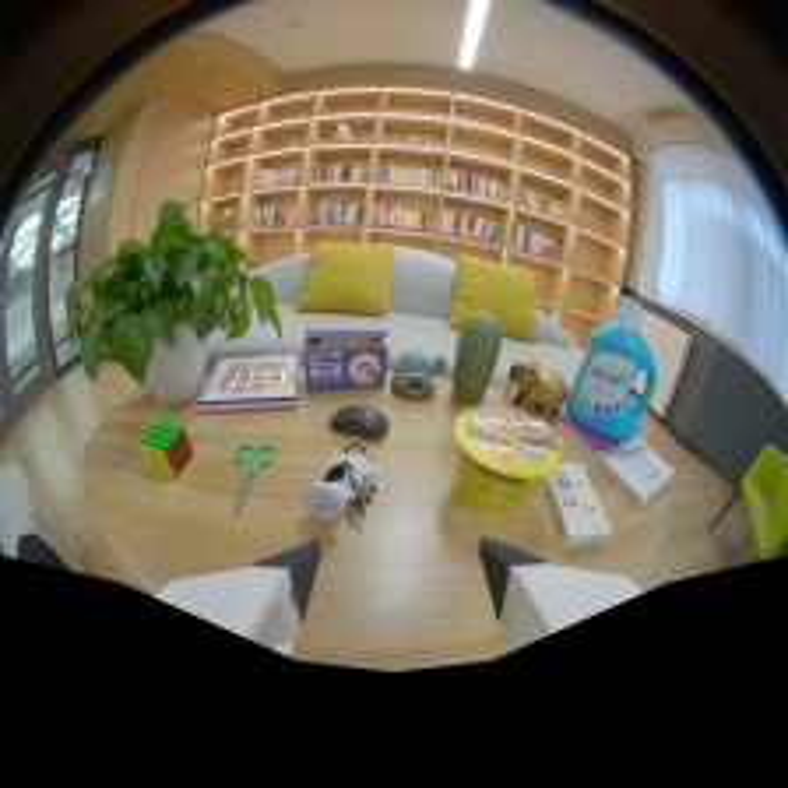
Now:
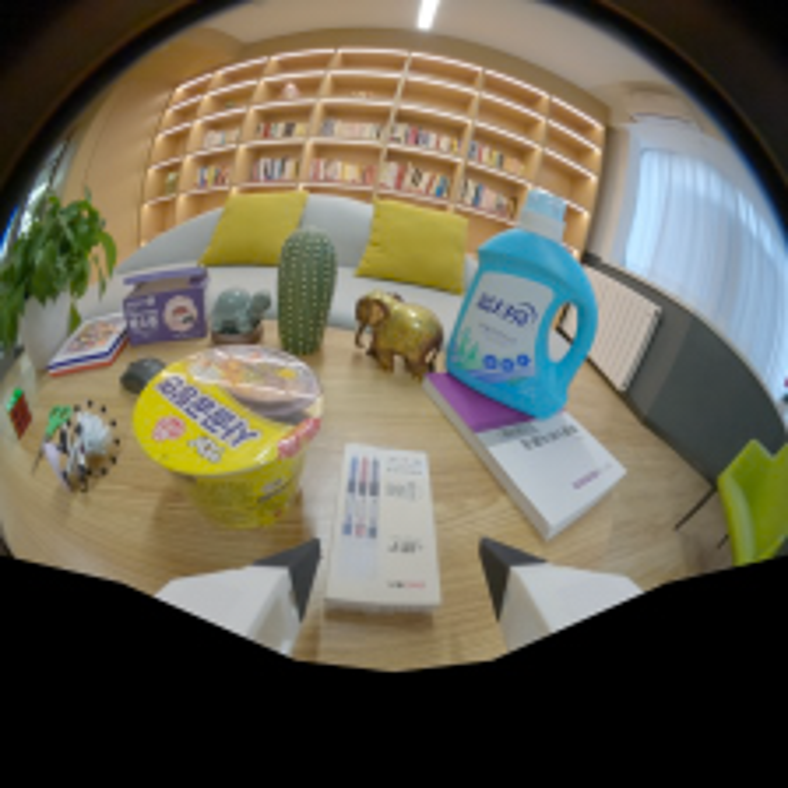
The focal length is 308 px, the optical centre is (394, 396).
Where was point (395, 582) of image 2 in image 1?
[592, 524]
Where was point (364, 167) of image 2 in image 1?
[422, 213]
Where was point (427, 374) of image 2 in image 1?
[557, 416]
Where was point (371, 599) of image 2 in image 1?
[586, 533]
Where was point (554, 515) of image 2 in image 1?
[642, 493]
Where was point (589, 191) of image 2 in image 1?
[622, 227]
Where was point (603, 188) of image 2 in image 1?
[635, 222]
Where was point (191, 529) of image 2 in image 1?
[473, 524]
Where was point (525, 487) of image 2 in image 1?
[627, 480]
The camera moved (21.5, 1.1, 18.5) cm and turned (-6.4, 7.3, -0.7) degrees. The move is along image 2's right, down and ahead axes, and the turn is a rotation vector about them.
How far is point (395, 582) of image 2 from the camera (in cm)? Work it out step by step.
Same point in image 1: (592, 524)
Lens distortion: too large to triangulate
Depth ~ 17.6 cm
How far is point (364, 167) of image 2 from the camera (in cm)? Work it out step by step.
Same point in image 1: (422, 213)
Lens distortion: too large to triangulate
Depth ~ 187.4 cm
